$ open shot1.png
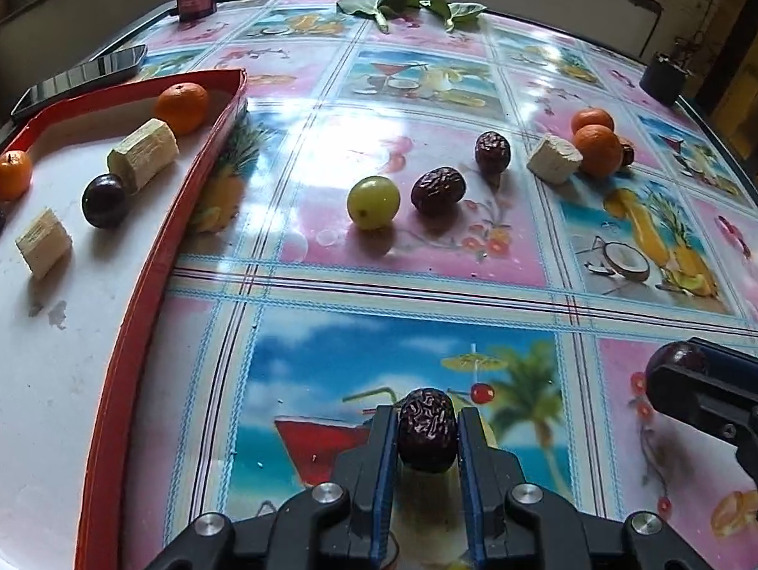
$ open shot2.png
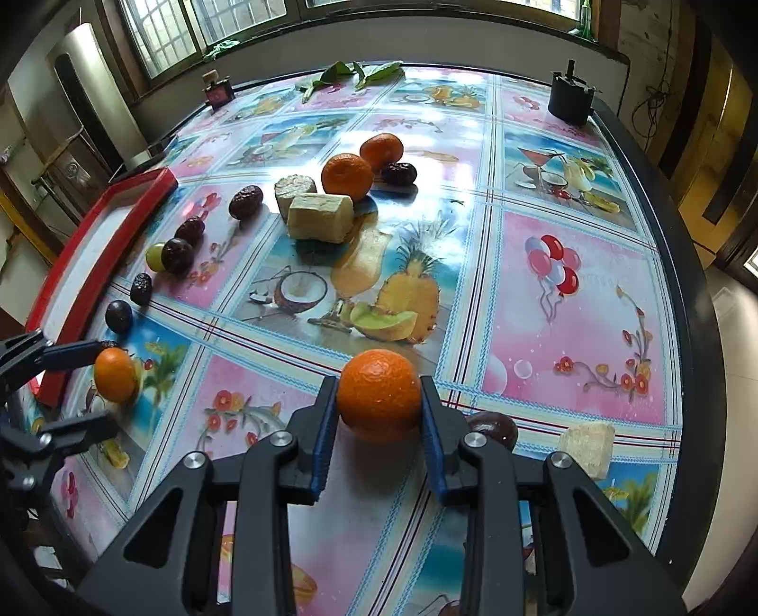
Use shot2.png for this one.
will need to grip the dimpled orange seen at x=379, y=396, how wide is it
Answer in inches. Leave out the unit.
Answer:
1.2
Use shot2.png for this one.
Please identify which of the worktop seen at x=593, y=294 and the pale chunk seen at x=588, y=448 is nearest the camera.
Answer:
pale chunk
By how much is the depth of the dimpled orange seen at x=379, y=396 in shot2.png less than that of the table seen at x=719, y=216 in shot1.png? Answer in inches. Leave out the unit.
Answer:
6.6
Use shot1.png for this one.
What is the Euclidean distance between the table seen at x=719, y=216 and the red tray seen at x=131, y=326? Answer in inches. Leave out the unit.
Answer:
15.6
